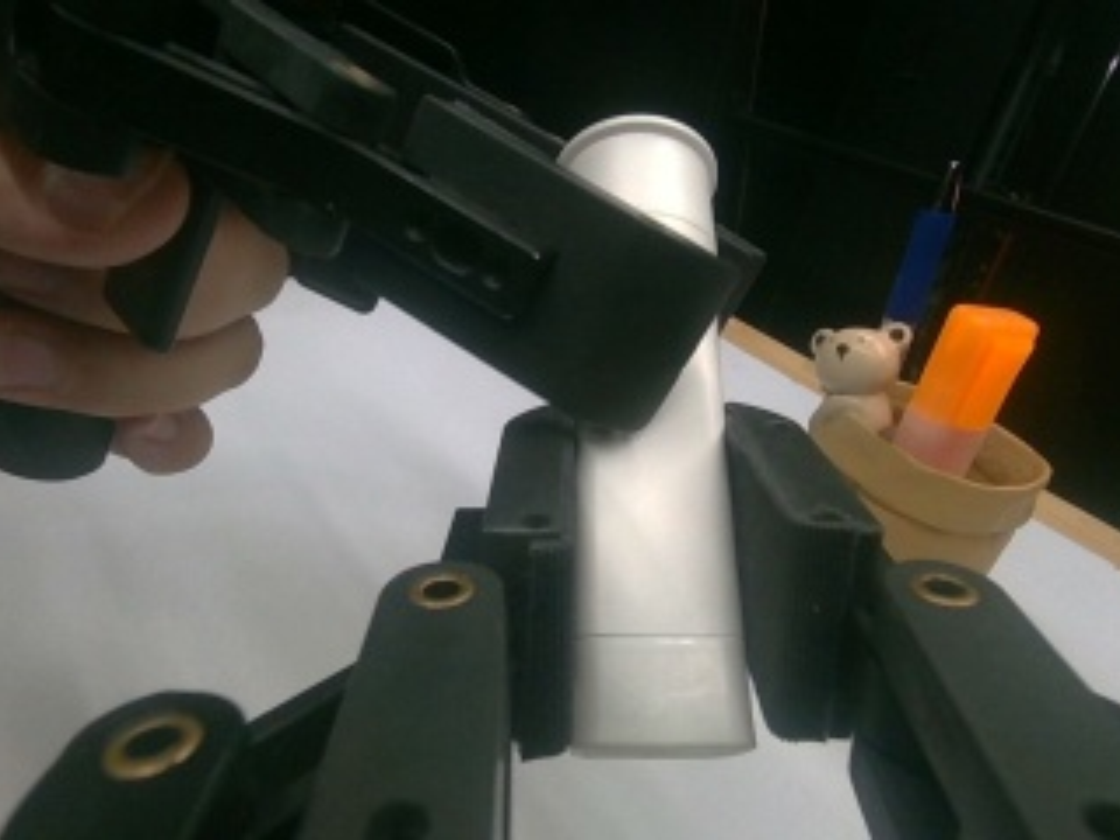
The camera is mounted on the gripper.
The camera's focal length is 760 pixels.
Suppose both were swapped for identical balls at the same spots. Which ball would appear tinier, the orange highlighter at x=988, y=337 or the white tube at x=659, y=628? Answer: the orange highlighter
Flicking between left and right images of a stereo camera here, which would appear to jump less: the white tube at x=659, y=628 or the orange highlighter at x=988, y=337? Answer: the orange highlighter
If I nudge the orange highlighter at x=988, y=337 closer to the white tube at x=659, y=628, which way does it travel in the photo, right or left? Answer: left
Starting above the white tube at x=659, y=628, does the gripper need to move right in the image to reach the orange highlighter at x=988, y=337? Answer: yes
